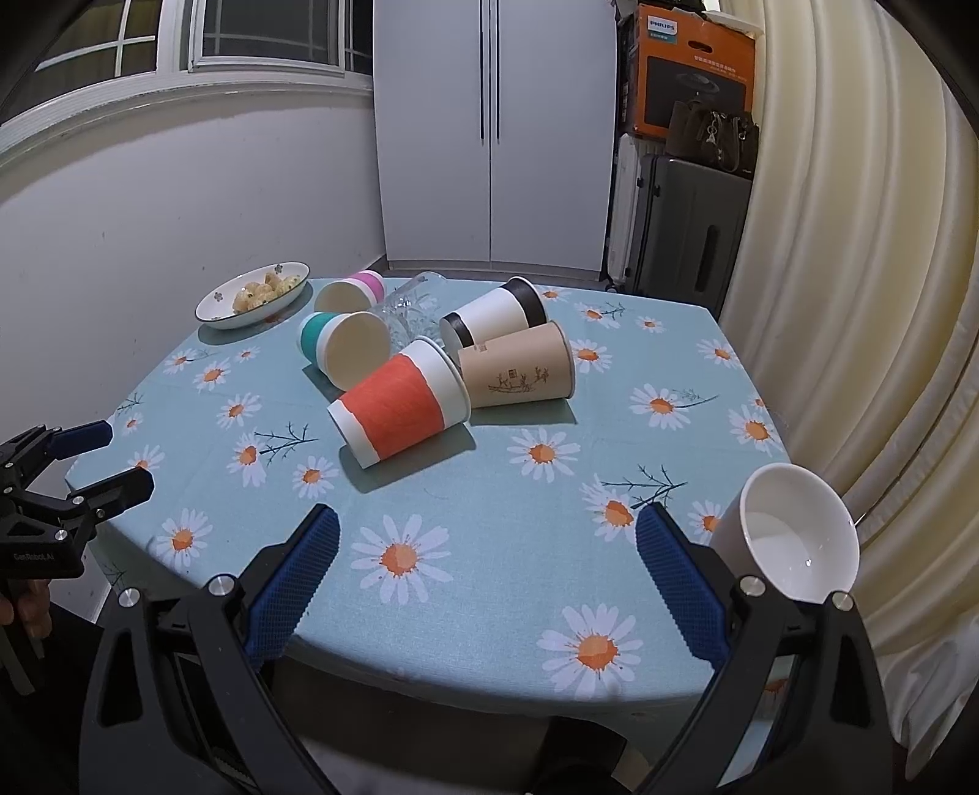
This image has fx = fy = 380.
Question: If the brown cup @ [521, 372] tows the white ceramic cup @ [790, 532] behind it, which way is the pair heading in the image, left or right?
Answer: left

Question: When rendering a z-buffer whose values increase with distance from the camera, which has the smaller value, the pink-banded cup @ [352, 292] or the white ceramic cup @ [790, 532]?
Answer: the white ceramic cup

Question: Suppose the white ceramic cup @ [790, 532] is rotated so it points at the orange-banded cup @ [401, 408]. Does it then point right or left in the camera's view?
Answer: left

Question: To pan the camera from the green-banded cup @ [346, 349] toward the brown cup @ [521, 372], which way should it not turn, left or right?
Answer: left

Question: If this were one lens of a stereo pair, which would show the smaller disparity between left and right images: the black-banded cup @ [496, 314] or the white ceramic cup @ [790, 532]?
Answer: the black-banded cup

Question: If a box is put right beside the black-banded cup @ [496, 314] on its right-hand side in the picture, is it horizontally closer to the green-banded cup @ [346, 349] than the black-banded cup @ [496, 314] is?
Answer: no

